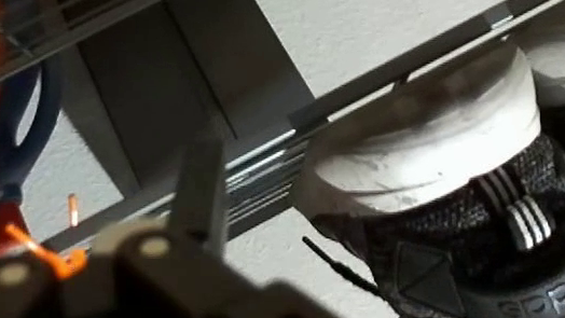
Prompt: hey which is further back, pixel (x=99, y=299) or pixel (x=159, y=53)
Response: Pixel (x=159, y=53).

Prompt: hey which is further back, pixel (x=52, y=182) or pixel (x=70, y=41)
Response: Pixel (x=52, y=182).

Prompt: hey which is further back, pixel (x=465, y=98) or pixel (x=235, y=52)
Response: Pixel (x=235, y=52).

Prompt: I'd like the distance from the camera to pixel (x=118, y=57).
Response: About 0.812 meters.

Prompt: Distance, pixel (x=465, y=98) to pixel (x=70, y=41)?
Response: About 0.576 meters.

